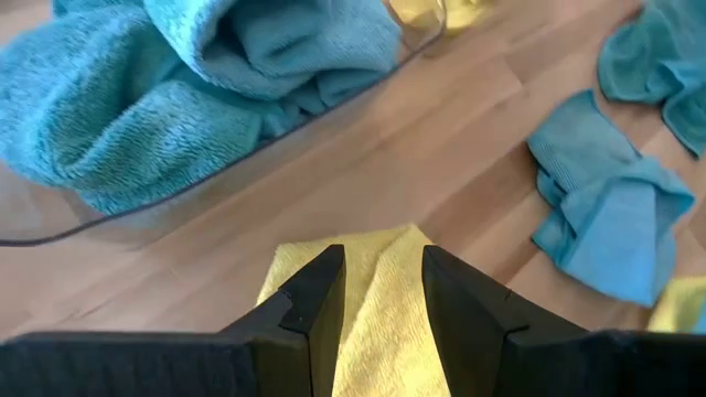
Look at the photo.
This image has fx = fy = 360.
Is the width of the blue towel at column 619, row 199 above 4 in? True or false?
True
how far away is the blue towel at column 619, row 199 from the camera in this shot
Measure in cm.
31.0 cm
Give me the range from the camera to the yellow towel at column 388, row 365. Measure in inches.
9.0 in
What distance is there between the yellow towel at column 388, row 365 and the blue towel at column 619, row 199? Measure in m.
0.250 m
